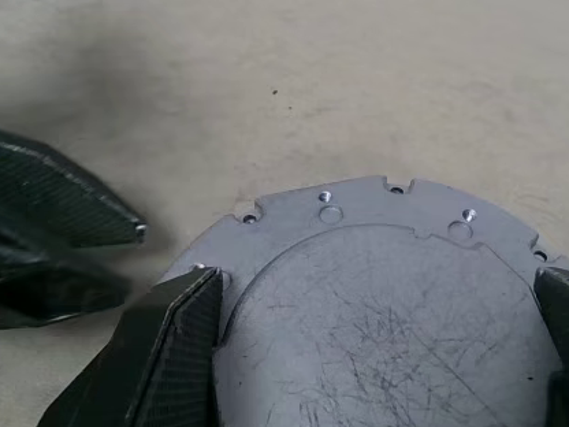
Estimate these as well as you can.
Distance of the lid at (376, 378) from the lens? ~8.6cm
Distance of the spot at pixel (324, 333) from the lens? ~9.2cm
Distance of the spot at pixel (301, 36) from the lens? ~18.7cm
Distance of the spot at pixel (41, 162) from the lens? ~12.0cm
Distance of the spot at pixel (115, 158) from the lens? ~15.4cm
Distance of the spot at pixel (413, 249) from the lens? ~10.2cm
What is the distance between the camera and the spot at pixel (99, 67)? ~17.8cm
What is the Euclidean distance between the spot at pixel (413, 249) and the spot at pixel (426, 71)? ~9.4cm
